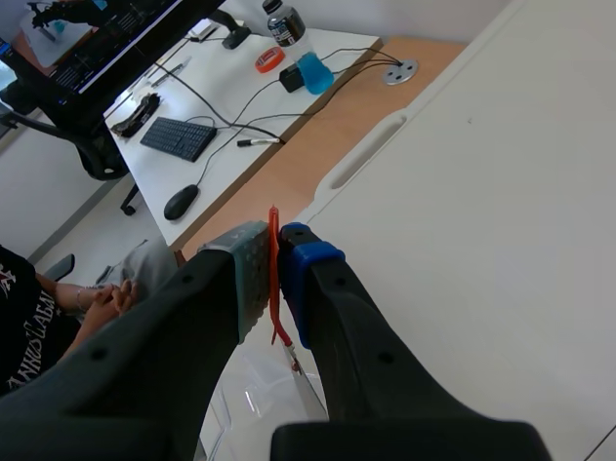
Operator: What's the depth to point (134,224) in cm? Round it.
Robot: 255
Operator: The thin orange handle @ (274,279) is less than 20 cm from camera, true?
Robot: Yep.
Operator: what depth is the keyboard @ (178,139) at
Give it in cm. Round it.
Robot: 112
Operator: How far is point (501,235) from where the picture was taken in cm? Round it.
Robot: 26
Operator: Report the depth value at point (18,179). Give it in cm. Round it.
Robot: 267
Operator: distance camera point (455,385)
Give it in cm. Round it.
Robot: 23
